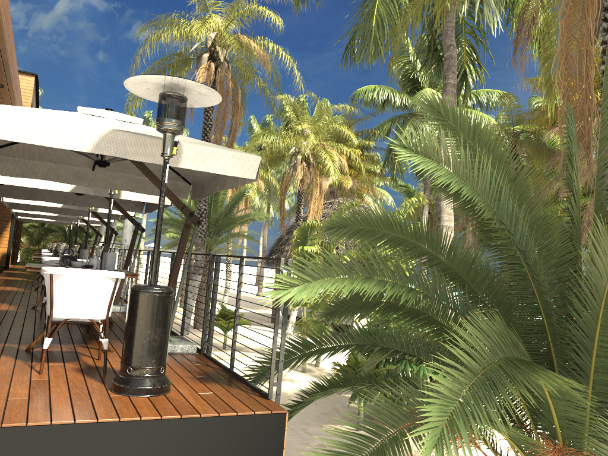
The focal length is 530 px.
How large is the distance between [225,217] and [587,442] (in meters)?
17.4

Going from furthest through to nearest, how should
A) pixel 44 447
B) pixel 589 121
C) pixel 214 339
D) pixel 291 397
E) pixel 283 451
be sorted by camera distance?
1. pixel 214 339
2. pixel 291 397
3. pixel 589 121
4. pixel 283 451
5. pixel 44 447

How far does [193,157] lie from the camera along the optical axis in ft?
14.3

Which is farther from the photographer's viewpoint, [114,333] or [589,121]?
[114,333]

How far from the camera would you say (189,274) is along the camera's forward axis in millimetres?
6061

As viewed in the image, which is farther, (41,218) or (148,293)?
(41,218)

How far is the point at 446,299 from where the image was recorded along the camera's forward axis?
13.1 feet

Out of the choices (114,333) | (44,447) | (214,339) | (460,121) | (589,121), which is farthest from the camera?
(214,339)

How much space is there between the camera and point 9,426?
9.01 feet

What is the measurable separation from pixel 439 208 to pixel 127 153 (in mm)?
8462

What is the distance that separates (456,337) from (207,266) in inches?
718

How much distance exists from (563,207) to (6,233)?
2472 cm

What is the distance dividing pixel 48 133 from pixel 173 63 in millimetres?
17134

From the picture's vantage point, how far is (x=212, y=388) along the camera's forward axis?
3884mm

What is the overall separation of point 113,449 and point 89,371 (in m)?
1.23

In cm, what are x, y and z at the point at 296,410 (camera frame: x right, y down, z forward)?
(-7, 175, 479)

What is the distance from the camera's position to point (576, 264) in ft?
13.8

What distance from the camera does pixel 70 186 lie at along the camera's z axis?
7026mm

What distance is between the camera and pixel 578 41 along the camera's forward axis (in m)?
5.89

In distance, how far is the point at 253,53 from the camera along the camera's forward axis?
56.4 ft

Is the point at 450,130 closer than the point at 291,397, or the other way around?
the point at 450,130

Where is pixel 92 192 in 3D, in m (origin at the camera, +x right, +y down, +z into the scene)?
(-2.88, -0.34, 7.16)

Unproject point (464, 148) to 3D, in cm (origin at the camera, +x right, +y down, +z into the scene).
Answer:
(139, -60, 454)
